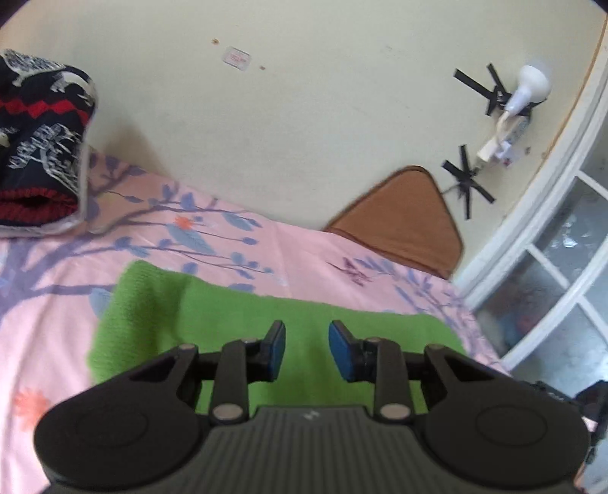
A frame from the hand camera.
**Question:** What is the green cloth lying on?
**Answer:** A pink patterned sheet

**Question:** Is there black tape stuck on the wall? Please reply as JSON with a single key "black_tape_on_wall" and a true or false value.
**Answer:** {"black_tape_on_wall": true}

**Question:** distance camera the brown mat at (x=403, y=217)
Write numbers in words.
**Answer:** Fifty-four centimetres

**Question:** From the camera, how far is the taped wall plug at (x=505, y=125)? Write numbers in words.
**Answer:** Forty-three centimetres

**Question:** Depth to pixel (x=402, y=91), please. Write numbers in words.
**Answer:** Thirty-eight centimetres

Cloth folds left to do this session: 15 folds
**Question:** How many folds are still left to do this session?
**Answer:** 15 folds

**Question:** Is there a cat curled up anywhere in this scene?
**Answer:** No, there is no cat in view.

